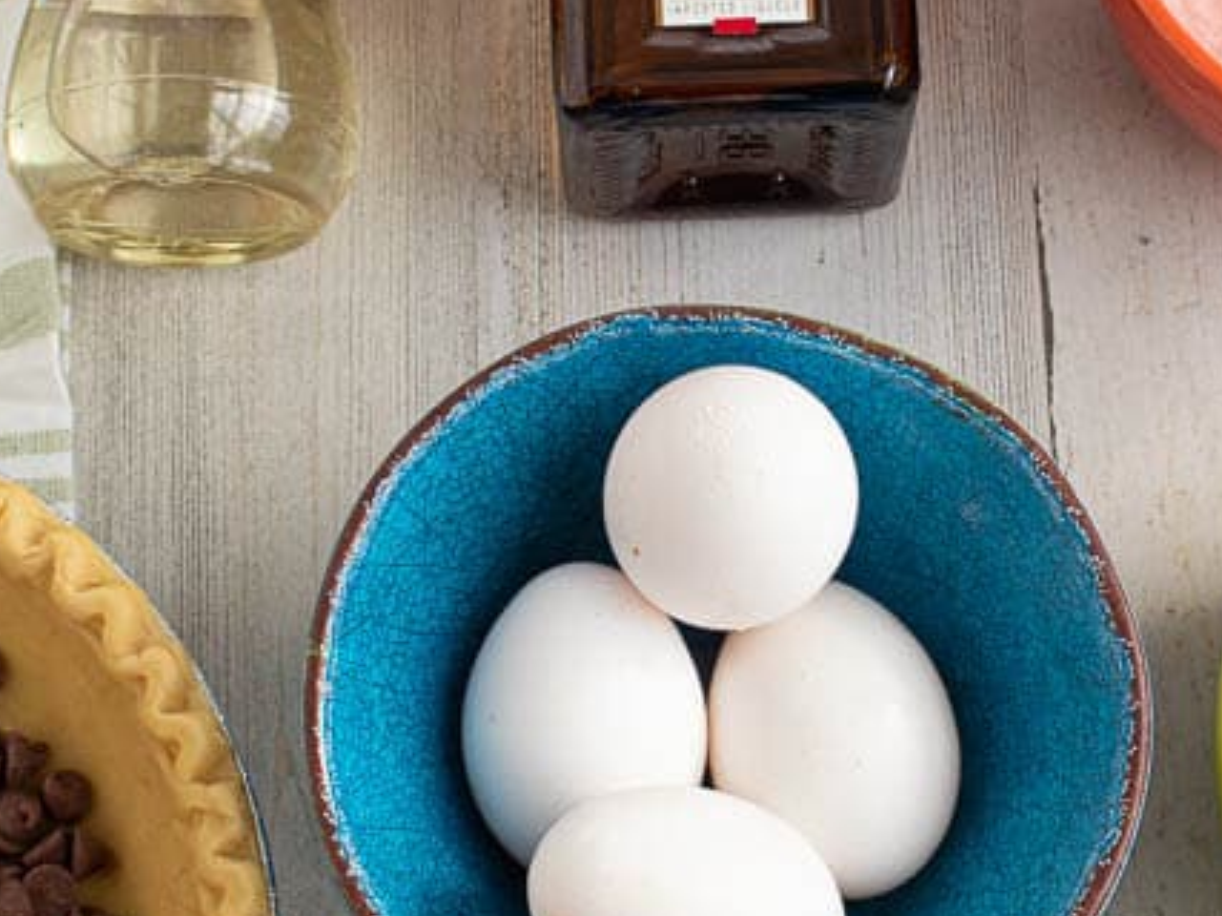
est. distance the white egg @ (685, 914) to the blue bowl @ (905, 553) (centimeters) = 9.5
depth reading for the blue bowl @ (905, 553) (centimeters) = 69.4
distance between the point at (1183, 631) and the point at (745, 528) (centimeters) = 13.0
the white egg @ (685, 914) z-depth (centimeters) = 63.6
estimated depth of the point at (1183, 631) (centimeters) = 74.2
